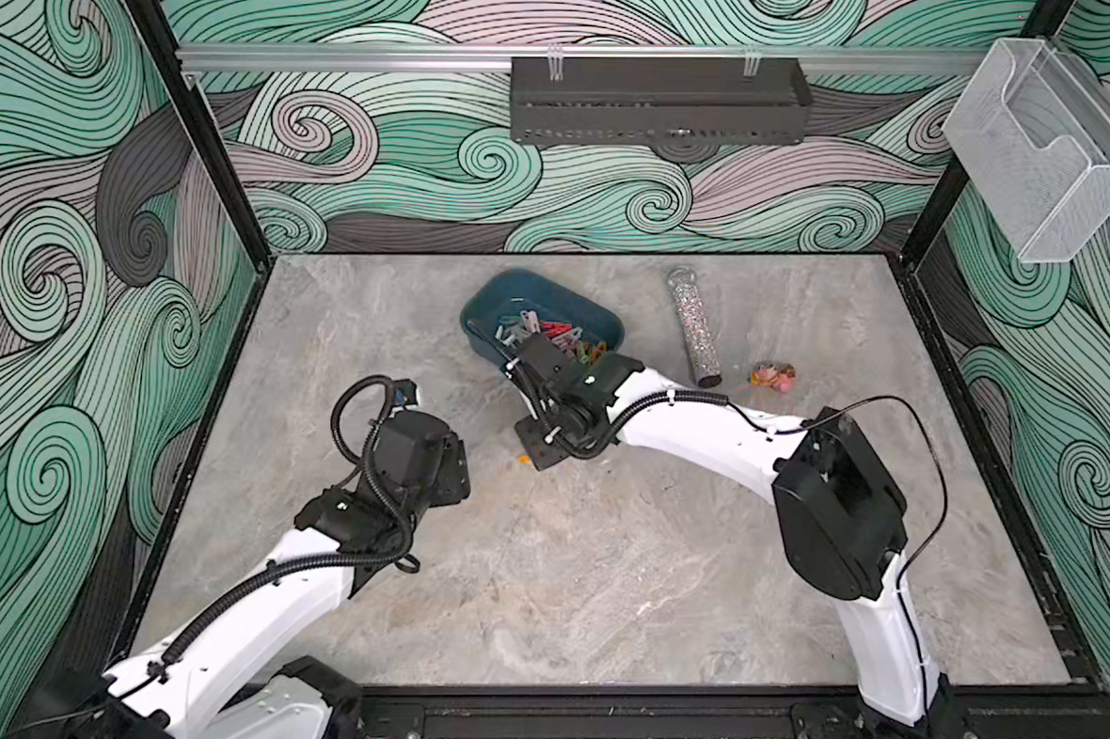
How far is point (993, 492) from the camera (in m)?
0.96
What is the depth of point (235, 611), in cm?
48.7
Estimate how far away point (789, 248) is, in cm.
126.8
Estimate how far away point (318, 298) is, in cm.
118.0
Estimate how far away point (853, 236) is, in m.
1.25
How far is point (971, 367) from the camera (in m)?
1.11
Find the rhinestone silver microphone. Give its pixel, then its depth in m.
(682, 279), 1.144 m
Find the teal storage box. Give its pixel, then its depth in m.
(493, 296), 1.104 m
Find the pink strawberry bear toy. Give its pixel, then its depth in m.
(781, 376), 1.023 m
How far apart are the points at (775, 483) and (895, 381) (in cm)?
66.4
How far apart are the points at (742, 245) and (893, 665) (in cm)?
79.6
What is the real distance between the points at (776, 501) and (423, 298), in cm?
78.7
